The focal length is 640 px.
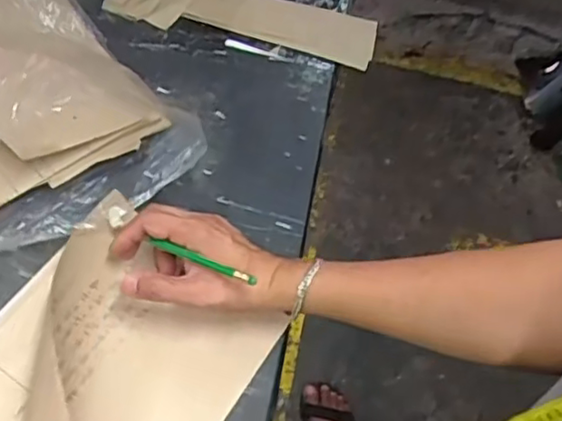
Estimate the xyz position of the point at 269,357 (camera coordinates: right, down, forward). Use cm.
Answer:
(-1.0, 12.5, 55.3)

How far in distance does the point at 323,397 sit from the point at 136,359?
3.131ft

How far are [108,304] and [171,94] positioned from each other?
0.26 meters

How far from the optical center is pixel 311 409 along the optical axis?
1.40 metres

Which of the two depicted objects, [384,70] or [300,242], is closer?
[300,242]

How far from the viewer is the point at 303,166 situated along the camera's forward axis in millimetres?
671

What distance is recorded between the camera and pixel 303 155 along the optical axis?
678 millimetres

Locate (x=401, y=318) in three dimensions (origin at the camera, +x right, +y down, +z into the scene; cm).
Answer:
(8.8, 8.0, 48.8)

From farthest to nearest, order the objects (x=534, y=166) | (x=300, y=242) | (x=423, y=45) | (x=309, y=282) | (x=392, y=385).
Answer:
(x=423, y=45)
(x=534, y=166)
(x=392, y=385)
(x=300, y=242)
(x=309, y=282)

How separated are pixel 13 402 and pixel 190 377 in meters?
0.14

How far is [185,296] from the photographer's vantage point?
1.683 feet

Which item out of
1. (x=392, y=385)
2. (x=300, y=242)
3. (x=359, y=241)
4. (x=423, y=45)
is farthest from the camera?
(x=423, y=45)

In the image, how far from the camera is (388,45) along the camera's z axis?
2265 millimetres

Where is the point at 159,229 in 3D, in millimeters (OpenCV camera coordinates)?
(-102, 16, 531)

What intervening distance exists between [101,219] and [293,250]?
18.4 centimetres

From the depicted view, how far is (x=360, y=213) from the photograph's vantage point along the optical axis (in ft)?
5.85

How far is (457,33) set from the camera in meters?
2.16

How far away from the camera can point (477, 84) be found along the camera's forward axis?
7.054 feet

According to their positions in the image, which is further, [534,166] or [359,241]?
[534,166]

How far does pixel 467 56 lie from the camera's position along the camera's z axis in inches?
85.23

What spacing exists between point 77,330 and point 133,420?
0.09m

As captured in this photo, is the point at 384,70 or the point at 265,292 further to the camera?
the point at 384,70

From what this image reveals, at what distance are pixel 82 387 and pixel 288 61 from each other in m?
0.44
